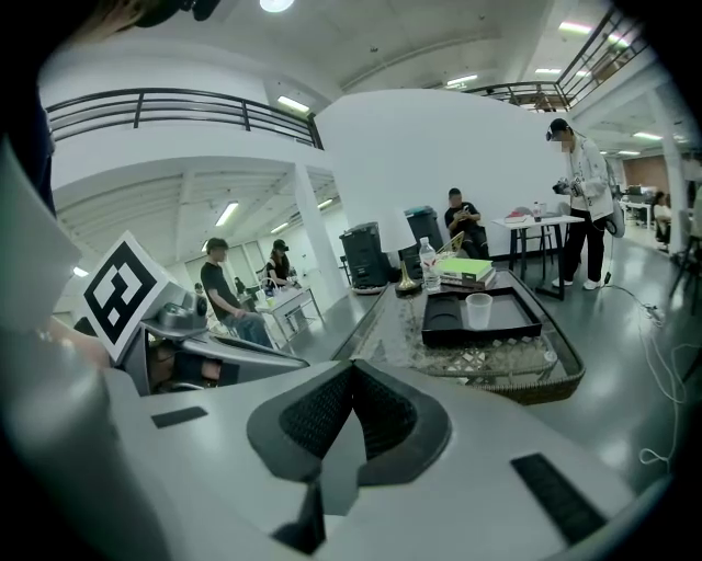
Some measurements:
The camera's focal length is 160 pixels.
the surface at [408, 237] depth (metres) = 0.66
which nearer the surface at [196, 258] or the cup @ [478, 310] = cup @ [478, 310]
the surface at [217, 351] camera distance (metres) = 0.09
the surface at [372, 250]–the cup @ [478, 310] distance (metres) = 2.03
